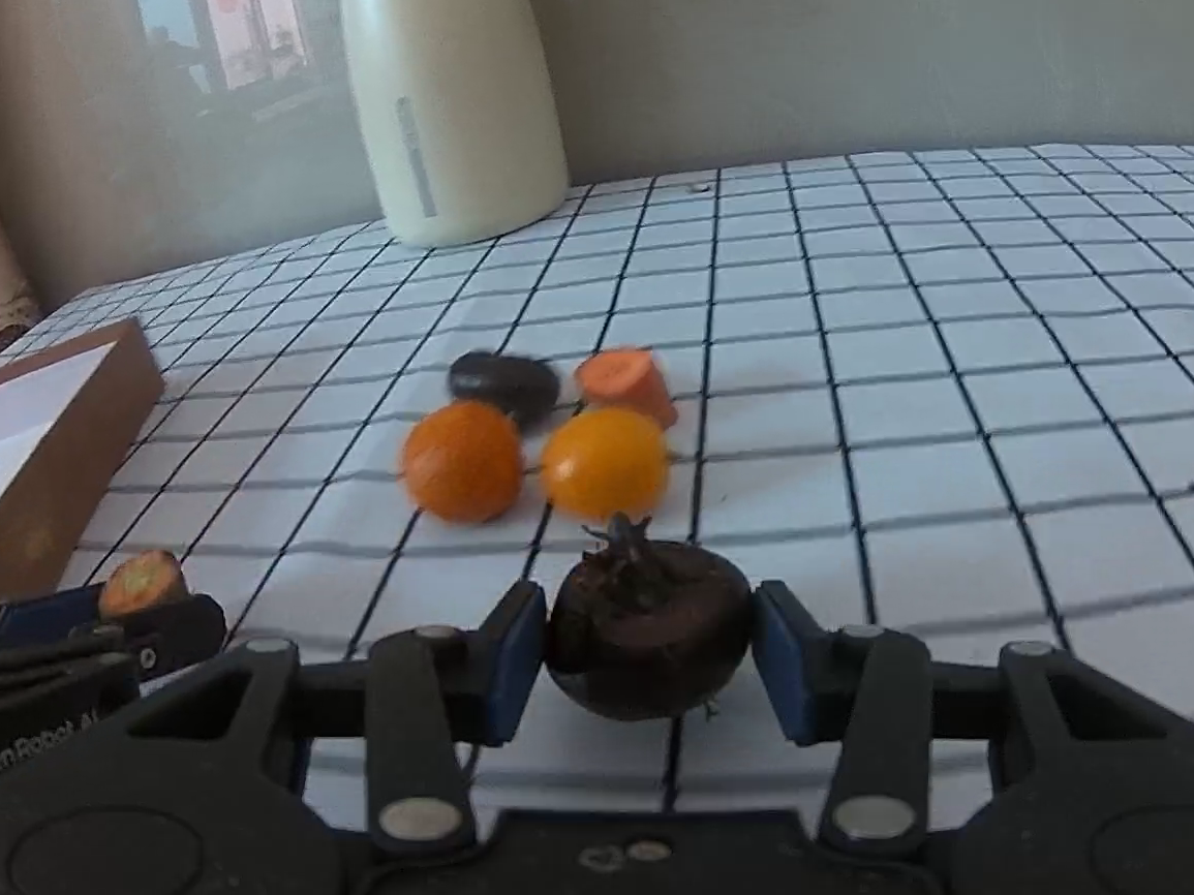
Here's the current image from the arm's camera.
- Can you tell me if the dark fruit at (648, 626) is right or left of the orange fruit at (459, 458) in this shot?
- right
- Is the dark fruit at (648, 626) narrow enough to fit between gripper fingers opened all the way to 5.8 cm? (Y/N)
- Y
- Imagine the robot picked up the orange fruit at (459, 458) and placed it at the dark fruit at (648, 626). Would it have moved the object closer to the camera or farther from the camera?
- closer
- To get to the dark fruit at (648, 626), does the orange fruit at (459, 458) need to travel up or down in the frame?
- down
